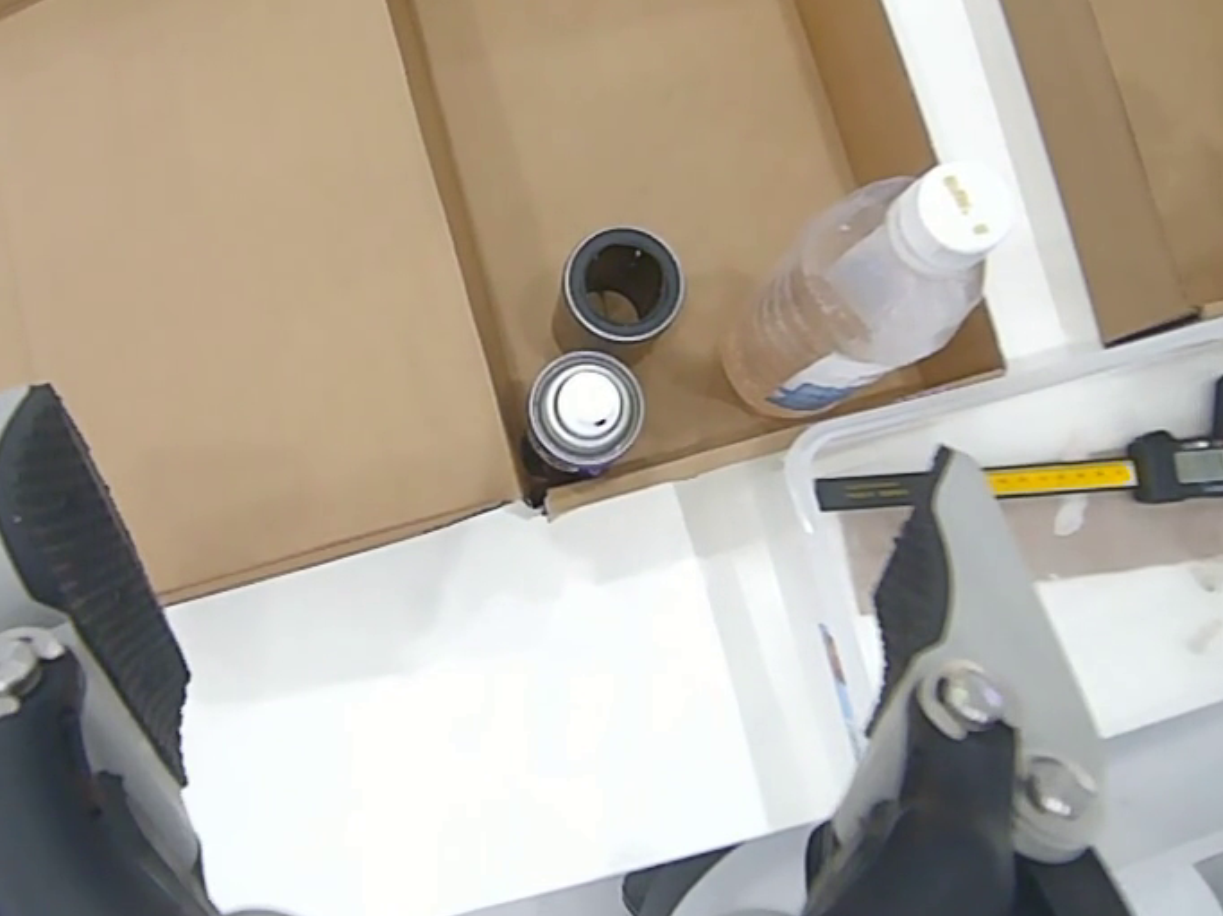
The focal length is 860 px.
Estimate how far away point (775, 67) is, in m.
0.449
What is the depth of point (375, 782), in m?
0.398
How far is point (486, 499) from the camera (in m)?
0.350
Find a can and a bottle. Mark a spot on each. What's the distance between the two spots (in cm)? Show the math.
Can: at (583, 413), depth ≈ 32.0 cm
Bottle: at (886, 275), depth ≈ 27.6 cm
Offset across the image ≈ 10.6 cm
Depth offset = 32.0 − 27.6 = 4.4 cm
Distance = √(offset across the image² + depth offset²) = √(10.6² + 4.4²) = 11.5 cm
